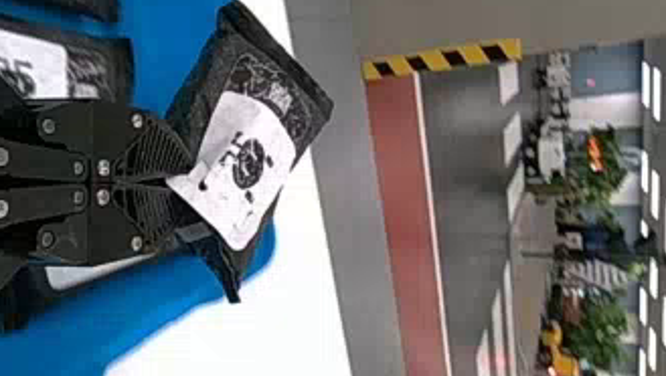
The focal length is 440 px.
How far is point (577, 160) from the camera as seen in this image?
356.35 inches

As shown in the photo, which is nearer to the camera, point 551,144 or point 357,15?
point 357,15

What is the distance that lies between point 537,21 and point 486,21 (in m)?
0.216

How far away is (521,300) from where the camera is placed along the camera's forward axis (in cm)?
746.9

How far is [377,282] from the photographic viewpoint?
252.1 cm

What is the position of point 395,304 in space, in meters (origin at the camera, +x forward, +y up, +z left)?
(2.795, -0.740, -0.397)

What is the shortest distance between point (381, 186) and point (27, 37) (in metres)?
2.518

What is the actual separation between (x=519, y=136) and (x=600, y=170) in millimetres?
1841

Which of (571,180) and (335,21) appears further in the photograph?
(571,180)

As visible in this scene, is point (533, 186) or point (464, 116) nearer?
point (464, 116)

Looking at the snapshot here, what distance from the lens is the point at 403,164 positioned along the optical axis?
3.092 m

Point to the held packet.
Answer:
(254, 158)

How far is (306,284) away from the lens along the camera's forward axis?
1.766ft

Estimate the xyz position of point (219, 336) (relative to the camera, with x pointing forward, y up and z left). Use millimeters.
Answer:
(413, -141, 107)

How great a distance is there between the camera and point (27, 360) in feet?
0.756

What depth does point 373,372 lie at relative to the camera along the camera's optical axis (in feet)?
8.088

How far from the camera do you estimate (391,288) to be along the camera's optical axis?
2.714 metres

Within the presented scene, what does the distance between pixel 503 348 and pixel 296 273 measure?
6.287 metres
